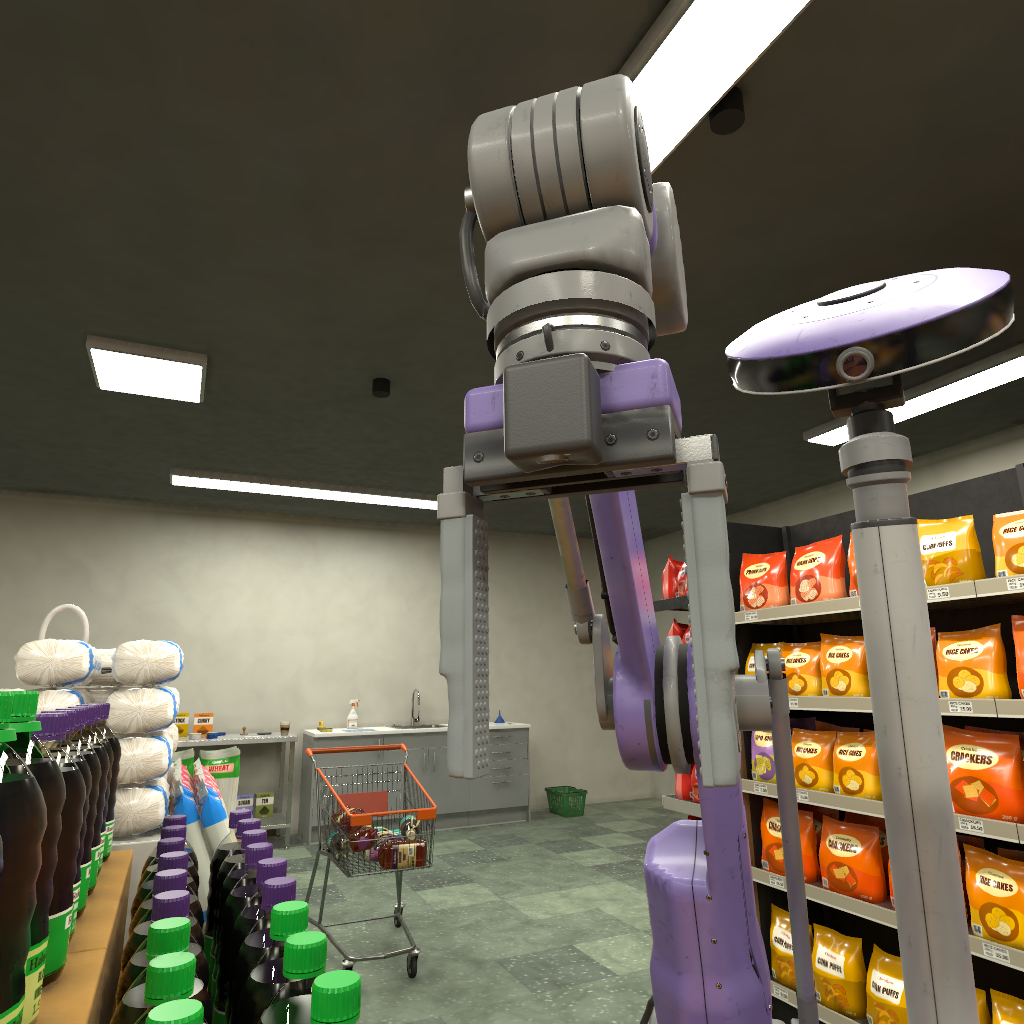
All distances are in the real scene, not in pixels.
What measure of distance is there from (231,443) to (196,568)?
209.6 cm

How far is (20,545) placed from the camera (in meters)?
5.943

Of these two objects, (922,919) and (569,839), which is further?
(569,839)

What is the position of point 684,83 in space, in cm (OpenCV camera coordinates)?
(47.7, -118.4, 191.5)

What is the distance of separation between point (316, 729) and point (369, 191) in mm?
5425

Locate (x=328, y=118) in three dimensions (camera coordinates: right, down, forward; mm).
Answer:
(-559, -1198, 2110)

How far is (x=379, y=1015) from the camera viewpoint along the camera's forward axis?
285.0cm

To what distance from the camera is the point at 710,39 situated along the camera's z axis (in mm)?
1785

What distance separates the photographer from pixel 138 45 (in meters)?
1.861

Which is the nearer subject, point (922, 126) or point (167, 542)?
point (922, 126)

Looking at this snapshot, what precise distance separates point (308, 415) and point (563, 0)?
3.116 m

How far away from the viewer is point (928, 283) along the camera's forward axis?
0.609m

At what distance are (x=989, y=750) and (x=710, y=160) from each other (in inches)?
79.39

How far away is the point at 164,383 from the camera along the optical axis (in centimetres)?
376.0

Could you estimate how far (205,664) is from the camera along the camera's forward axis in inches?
249.79

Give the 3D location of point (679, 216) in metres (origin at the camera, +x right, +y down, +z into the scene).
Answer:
(0.624, -1.101, 2.582)

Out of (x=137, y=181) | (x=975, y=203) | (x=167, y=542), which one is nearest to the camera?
(x=137, y=181)

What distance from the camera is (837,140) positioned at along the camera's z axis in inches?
87.68

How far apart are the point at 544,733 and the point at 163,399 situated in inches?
206.85

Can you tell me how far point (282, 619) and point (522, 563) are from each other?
269.4 centimetres

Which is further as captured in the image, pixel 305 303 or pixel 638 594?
pixel 305 303

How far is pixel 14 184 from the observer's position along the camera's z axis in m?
2.366

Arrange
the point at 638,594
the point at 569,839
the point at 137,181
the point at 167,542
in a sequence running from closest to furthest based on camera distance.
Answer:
1. the point at 638,594
2. the point at 137,181
3. the point at 569,839
4. the point at 167,542
